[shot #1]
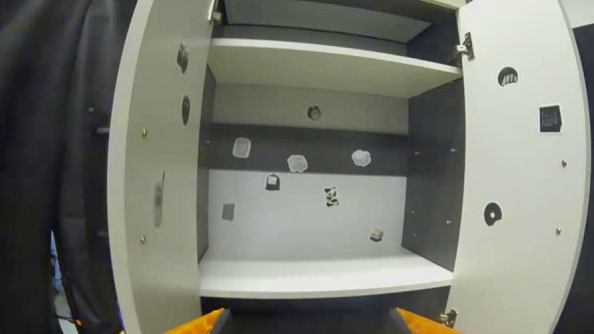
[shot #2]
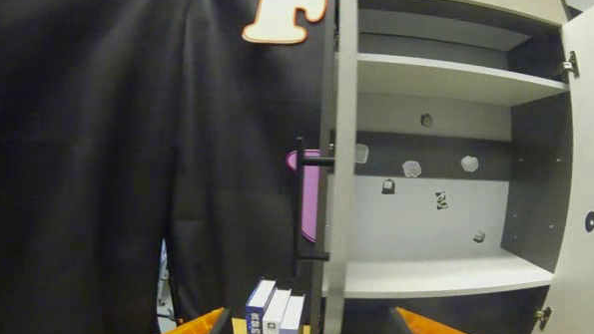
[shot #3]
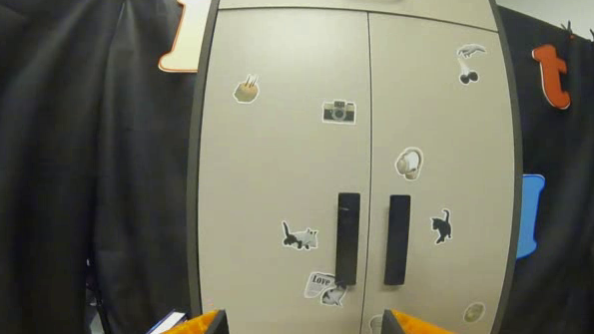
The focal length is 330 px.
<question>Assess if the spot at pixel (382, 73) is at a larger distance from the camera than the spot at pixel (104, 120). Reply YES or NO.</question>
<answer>NO</answer>
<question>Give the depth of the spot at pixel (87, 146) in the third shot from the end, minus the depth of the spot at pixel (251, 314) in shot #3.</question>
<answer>10.9 inches</answer>
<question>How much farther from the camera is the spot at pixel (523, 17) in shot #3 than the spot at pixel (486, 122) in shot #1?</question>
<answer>14.0 inches</answer>
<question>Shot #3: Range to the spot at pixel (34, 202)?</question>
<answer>20.5 inches</answer>
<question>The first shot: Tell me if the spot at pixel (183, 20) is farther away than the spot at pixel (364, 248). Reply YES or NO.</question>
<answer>NO</answer>
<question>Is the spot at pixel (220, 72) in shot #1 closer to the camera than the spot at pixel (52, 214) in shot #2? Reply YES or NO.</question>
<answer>NO</answer>
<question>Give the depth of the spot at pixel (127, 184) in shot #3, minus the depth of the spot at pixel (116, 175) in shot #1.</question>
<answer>23.0 inches</answer>
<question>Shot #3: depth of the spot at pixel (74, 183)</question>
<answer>26.0 inches</answer>
